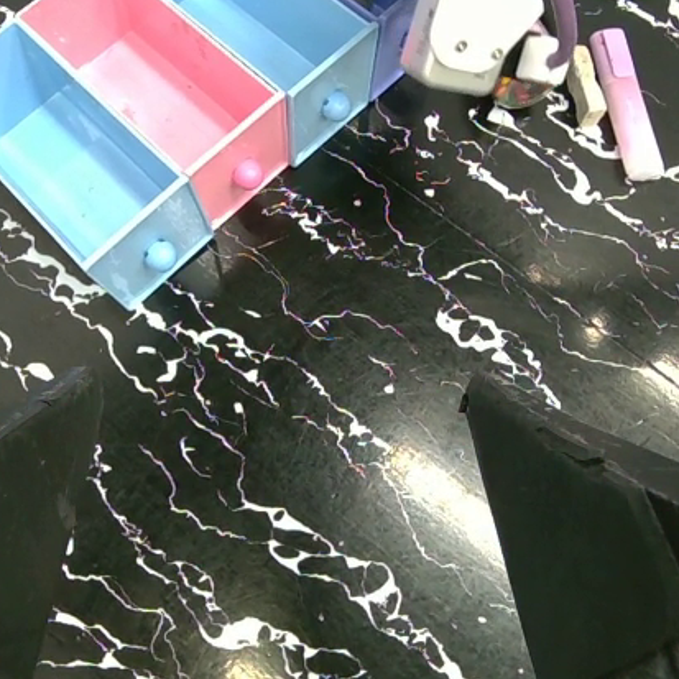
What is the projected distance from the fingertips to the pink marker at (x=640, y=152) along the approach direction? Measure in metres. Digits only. 0.27
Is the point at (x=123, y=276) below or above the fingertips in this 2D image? above
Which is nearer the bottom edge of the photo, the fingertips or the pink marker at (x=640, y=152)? the fingertips
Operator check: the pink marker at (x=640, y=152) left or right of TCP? right
